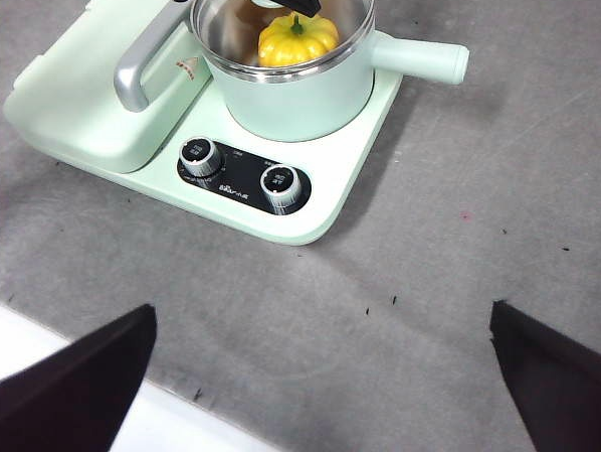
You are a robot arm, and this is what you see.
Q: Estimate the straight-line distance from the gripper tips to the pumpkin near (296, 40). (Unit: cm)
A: Looks like 35.1 cm.
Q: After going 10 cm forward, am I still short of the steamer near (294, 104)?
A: yes
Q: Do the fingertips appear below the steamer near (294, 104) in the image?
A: Yes.
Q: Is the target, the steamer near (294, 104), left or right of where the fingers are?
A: Going by the photo, left.
